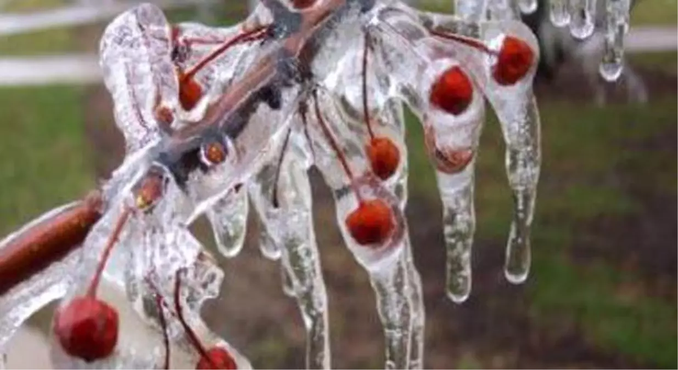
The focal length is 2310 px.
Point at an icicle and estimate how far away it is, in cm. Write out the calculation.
Location: (455, 163)
Edge pixels: (449, 61), (461, 301)
Size in pixels = sqrt((461 - 449)^2 + (301 - 61)^2) = 240 px
True size: about 4.9 cm
Distance from the camera = focal length * true size / size in pixels = 2310 * 4.9 / 240 = 47.2 cm
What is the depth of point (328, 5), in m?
0.455
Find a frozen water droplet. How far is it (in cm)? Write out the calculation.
Location: (230, 222)
Edge pixels: (227, 257), (234, 188)
Size in pixels = sqrt((234 - 227)^2 + (257 - 188)^2) = 69 px
True size: about 1.5 cm
Distance from the camera = focal length * true size / size in pixels = 2310 * 1.5 / 69 = 50.2 cm
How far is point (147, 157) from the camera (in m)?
0.426
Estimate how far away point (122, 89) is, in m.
0.468
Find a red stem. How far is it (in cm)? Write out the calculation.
Location: (335, 144)
Edge pixels: (313, 91), (360, 202)
Size in pixels = sqrt((360 - 313)^2 + (202 - 91)^2) = 121 px
True size: about 2.4 cm
Distance from the camera = focal length * true size / size in pixels = 2310 * 2.4 / 121 = 45.8 cm
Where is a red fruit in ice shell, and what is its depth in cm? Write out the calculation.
Location: (87, 329)
Edge pixels: (60, 308), (114, 349)
Size in pixels = sqrt((114 - 60)^2 + (349 - 308)^2) = 68 px
True size: about 1.1 cm
Distance from the camera = focal length * true size / size in pixels = 2310 * 1.1 / 68 = 37.4 cm
